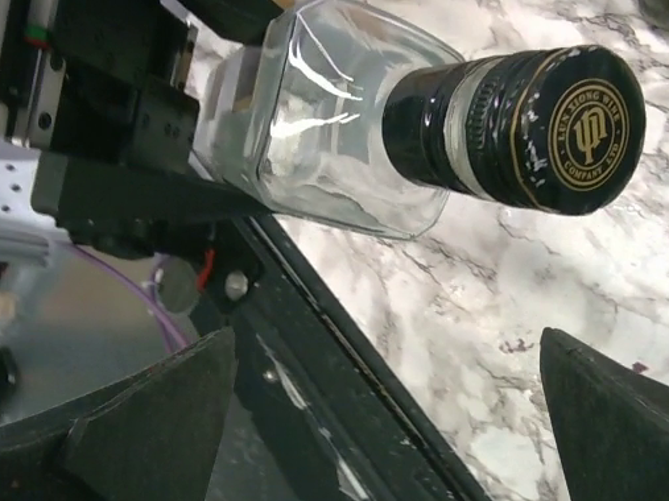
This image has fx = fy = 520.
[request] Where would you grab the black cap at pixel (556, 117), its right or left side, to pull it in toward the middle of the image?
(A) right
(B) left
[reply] B
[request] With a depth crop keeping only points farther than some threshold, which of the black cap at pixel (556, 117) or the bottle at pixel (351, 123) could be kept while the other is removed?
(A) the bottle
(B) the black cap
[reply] A
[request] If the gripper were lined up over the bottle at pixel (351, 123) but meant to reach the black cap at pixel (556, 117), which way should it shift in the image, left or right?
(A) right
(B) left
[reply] A
